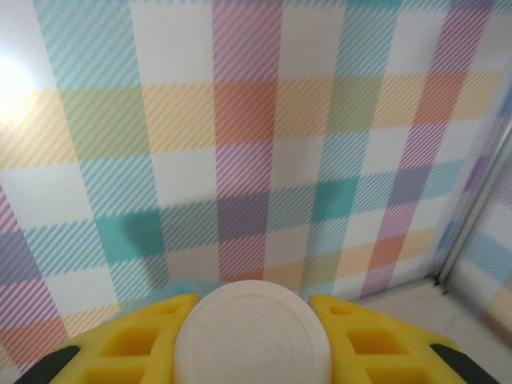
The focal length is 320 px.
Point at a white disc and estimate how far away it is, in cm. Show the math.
Location: (251, 332)
Opposite edges: (179, 332), (324, 332)
Size in pixels = 324 - 179 = 145 px
Physical size: about 3.4 cm
Depth = focal length * physical size / size in pixels = 320 * 3.4 / 145 = 7.5 cm
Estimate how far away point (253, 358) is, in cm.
6.9
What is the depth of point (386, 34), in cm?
44.0
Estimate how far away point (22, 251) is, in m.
0.421
